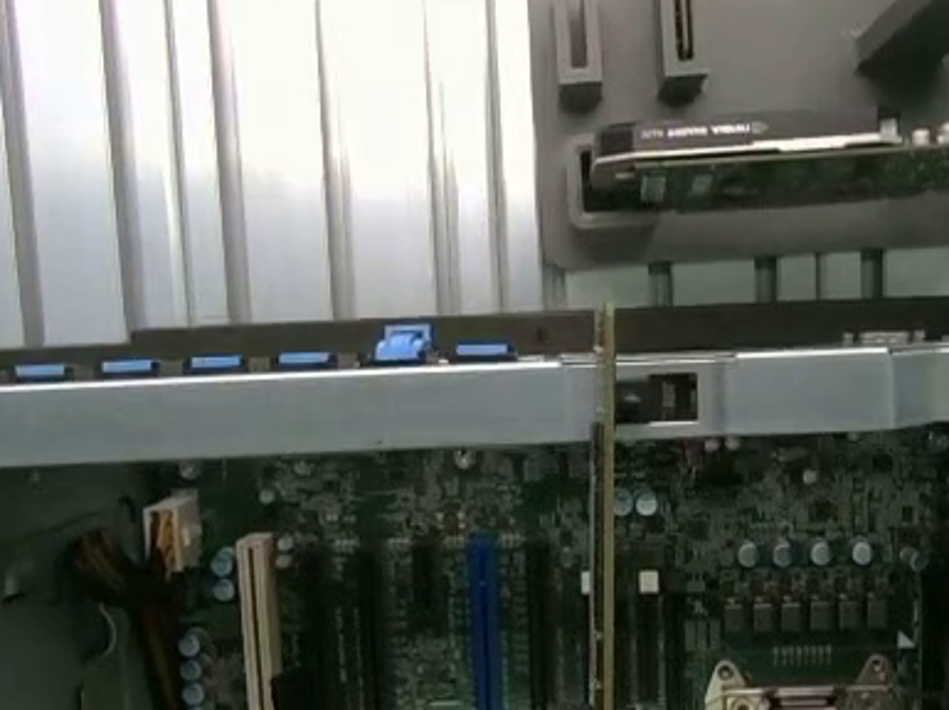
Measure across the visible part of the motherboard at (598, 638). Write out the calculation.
Real size ≈ 27.5 cm
Opposite edges: (177, 665), (923, 618)
Apparent size = √((923 − 177)² + (665 − 618)²) = 747 px
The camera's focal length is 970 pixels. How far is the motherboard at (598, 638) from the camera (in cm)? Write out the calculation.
Distance from the camera = focal length × real size / apparent size = 970 × 27.5 / 747 = 35.7 cm
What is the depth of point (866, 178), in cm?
30.4
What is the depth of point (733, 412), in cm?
19.9
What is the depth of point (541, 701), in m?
0.359
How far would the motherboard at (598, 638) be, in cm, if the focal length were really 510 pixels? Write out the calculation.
Distance from the camera = focal length × real size / apparent size = 510 × 27.5 / 747 = 18.8 cm
